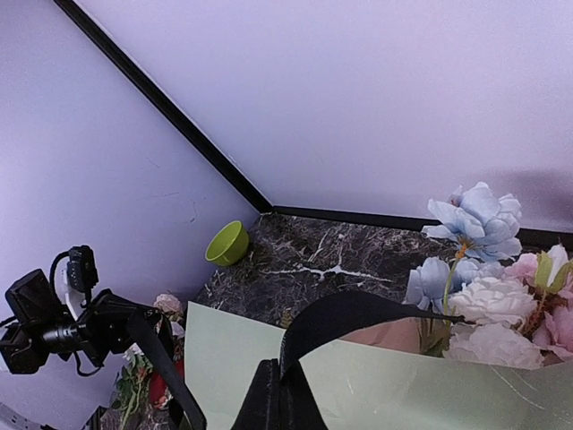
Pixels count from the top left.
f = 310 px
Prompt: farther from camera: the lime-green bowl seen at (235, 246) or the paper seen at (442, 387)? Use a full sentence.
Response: In this photo, of the lime-green bowl seen at (235, 246) and the paper seen at (442, 387), the more distant one is the lime-green bowl.

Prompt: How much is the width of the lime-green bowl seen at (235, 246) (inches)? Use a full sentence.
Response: Edge to edge, the lime-green bowl seen at (235, 246) spans 4.0 in.

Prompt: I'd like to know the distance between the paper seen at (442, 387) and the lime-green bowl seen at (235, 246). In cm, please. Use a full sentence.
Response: The Euclidean distance from the paper seen at (442, 387) to the lime-green bowl seen at (235, 246) measures 55.2 cm.

